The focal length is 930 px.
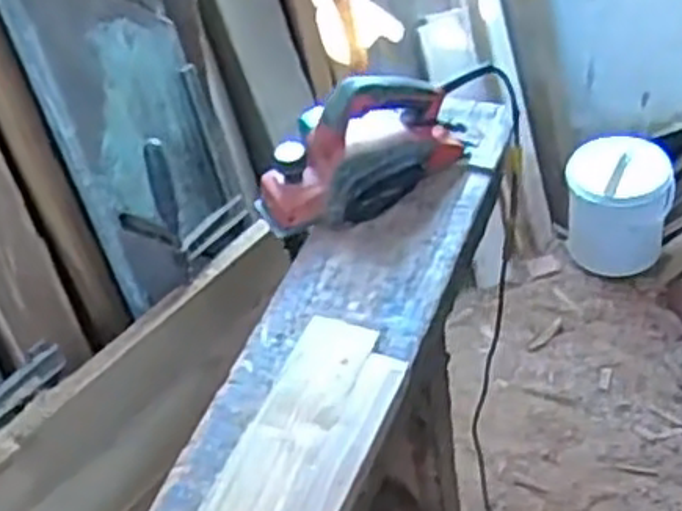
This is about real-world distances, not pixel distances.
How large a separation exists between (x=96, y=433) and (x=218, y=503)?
392 millimetres

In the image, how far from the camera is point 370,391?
36.62 inches

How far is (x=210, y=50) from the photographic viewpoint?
136.7cm

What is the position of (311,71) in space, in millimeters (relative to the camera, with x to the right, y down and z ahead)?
(-48, -294, 1489)

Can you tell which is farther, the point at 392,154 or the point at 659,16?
the point at 659,16

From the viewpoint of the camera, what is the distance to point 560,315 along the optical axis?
1708mm

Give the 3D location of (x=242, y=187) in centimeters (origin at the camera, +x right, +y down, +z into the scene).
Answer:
(-15.0, -10.4, 141.6)

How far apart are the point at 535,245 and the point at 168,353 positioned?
0.836 meters

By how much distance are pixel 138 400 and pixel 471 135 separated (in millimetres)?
563

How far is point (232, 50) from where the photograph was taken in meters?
1.405

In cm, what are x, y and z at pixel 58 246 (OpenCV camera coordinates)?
(-37.9, -1.2, 125.0)

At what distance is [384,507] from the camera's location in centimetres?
143.2

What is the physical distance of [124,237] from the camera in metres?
1.314

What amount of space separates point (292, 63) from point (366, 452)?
76.7cm

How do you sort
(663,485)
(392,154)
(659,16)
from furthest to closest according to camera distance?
(659,16) → (663,485) → (392,154)

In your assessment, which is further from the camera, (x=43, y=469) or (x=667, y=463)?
(x=667, y=463)

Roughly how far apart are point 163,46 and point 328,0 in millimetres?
388

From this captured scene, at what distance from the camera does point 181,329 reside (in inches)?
49.67

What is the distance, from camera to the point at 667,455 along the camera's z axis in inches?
60.99

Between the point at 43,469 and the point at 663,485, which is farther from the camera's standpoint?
the point at 663,485

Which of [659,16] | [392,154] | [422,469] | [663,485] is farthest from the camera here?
[659,16]

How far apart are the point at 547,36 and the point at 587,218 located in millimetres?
353

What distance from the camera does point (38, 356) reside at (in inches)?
45.79
